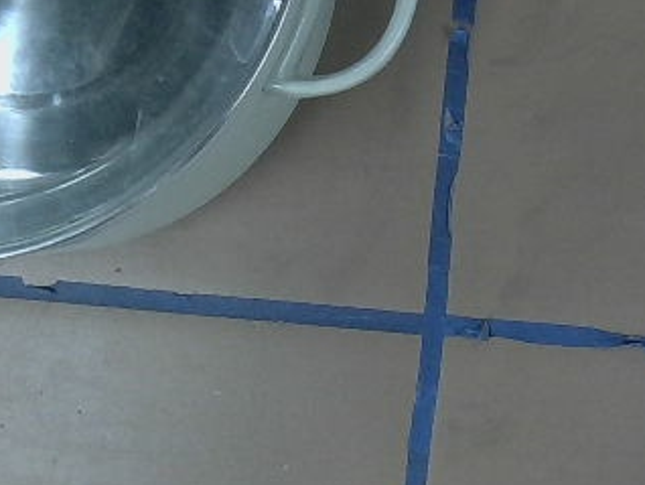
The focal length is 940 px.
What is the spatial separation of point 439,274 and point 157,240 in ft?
0.42

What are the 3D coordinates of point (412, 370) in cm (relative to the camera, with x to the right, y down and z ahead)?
(4.2, 5.9, 43.2)

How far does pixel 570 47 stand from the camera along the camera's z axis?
0.42m

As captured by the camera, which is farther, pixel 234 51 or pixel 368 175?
pixel 368 175

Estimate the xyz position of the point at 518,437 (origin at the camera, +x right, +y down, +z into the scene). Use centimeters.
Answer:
(9.1, 9.1, 43.2)

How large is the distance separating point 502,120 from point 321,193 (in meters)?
0.09

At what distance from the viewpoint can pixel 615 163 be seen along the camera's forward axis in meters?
0.42

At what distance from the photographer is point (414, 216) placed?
1.397 feet

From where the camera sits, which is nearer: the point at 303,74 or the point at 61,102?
the point at 303,74

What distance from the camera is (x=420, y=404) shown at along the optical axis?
0.43 metres

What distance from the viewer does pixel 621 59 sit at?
41.6 centimetres

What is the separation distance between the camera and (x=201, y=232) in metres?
0.43

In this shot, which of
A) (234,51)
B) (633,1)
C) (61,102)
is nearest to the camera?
(234,51)

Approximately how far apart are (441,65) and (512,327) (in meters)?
0.12

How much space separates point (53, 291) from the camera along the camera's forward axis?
17.20 inches

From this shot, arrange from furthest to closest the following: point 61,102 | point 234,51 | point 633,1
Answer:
point 633,1 > point 61,102 > point 234,51

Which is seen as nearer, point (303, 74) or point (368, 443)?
point (303, 74)

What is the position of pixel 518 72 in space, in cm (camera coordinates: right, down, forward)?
(8.6, -7.4, 41.8)

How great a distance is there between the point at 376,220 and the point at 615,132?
0.11m

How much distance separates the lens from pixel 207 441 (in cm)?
43.9

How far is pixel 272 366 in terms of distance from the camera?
43.5cm

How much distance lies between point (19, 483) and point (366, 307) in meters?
0.18

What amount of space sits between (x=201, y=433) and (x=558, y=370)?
0.553ft
